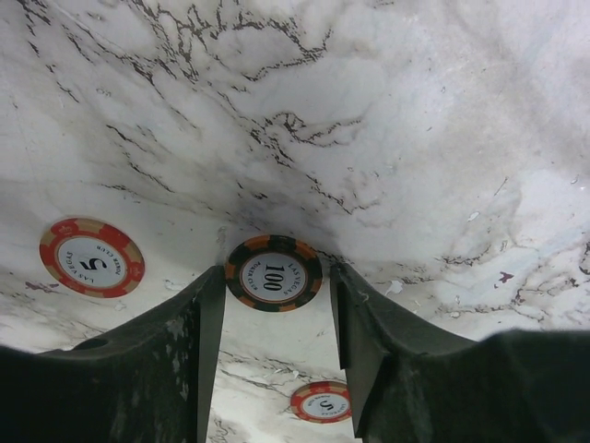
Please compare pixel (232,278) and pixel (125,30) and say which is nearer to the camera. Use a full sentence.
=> Looking at pixel (232,278) and pixel (125,30), the camera sits closer to pixel (125,30).
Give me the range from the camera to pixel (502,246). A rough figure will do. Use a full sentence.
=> From the look of it, pixel (502,246) is 6 inches from the camera.
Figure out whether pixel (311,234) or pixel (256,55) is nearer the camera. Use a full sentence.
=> Looking at pixel (256,55) and pixel (311,234), the camera sits closer to pixel (256,55).
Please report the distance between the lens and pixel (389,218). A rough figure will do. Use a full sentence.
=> From the lens, pixel (389,218) is about 5 inches away.
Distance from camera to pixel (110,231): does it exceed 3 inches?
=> Yes
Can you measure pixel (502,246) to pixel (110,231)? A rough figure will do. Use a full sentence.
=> The distance of pixel (502,246) from pixel (110,231) is about 6 inches.
